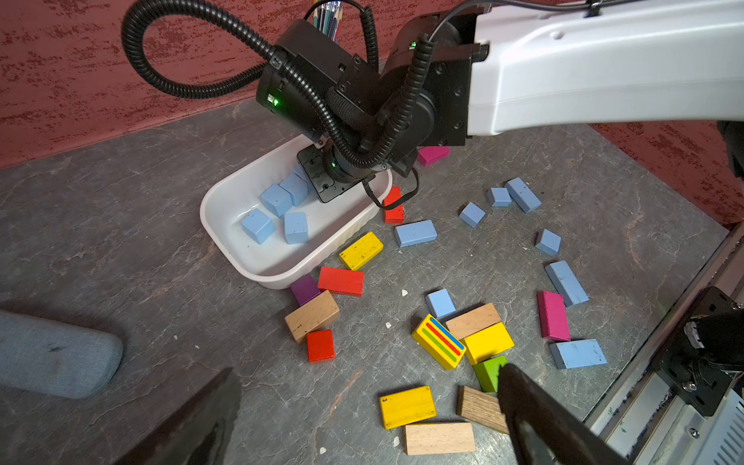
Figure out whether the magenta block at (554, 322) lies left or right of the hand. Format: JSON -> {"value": "right"}
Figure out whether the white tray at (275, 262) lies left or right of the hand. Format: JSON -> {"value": "left"}
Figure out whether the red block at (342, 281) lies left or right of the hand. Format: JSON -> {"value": "left"}
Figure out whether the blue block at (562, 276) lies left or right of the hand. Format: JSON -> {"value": "right"}
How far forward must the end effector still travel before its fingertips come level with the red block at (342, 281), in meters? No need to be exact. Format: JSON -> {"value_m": 0.22}
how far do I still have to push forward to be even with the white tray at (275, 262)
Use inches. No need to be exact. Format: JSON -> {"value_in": 10}
